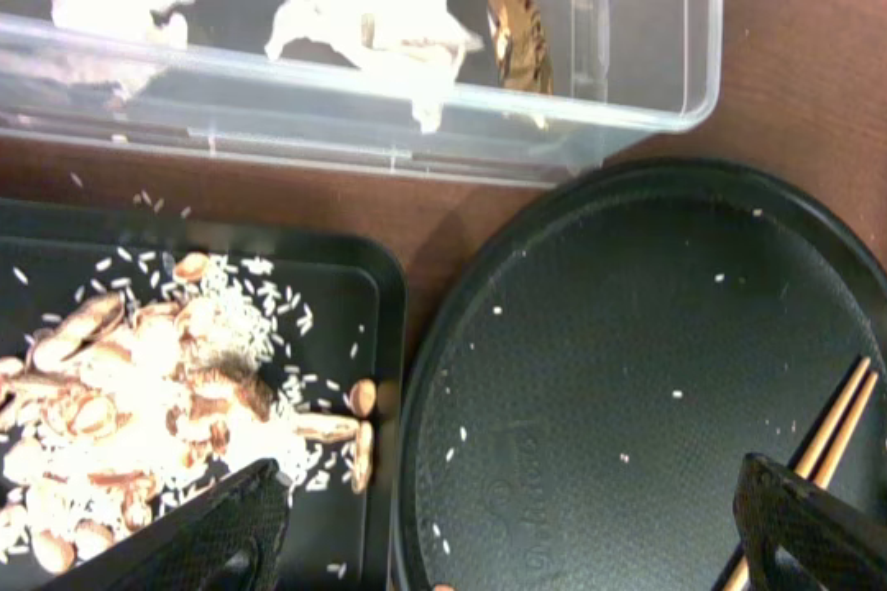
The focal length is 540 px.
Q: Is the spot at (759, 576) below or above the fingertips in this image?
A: below
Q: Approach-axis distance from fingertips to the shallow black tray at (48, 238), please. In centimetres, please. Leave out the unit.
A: 15.4
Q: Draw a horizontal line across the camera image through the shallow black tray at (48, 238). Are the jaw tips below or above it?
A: below
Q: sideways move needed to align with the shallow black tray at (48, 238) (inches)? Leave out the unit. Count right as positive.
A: -8.3
